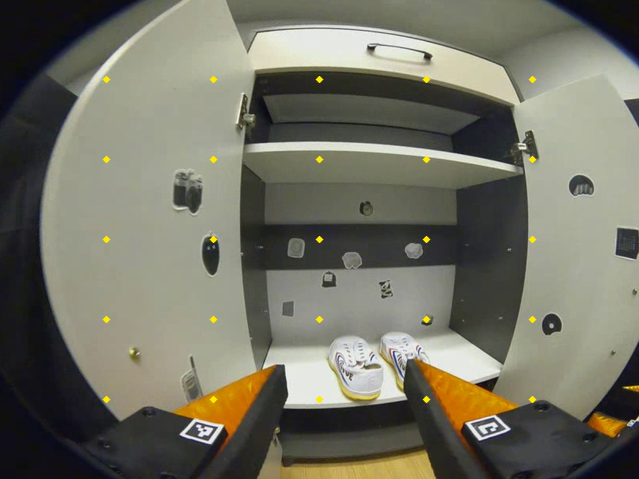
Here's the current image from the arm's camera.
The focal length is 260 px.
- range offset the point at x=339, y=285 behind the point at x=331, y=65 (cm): 29
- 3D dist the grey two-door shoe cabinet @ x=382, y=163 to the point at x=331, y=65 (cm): 22
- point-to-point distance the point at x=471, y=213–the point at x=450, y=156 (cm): 26
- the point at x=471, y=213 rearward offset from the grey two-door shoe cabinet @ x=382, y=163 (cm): 13
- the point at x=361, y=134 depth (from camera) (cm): 59
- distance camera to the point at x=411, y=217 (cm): 60
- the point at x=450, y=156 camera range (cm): 35
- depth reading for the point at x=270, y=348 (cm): 54
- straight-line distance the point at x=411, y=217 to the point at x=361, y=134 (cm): 28
